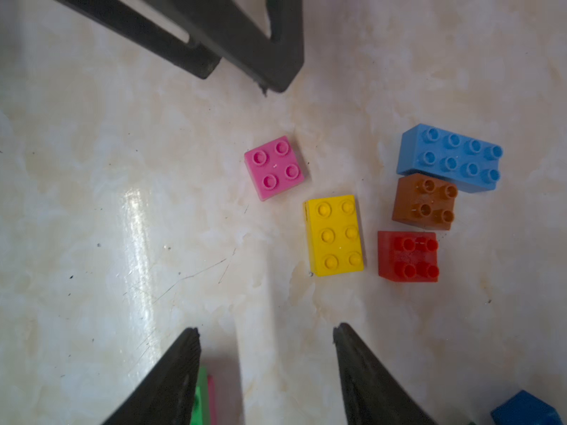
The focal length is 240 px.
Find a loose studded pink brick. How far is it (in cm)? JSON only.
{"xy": [274, 168], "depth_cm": 16.0}
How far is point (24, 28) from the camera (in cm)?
17.4
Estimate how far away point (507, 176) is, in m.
0.197
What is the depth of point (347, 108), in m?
0.189
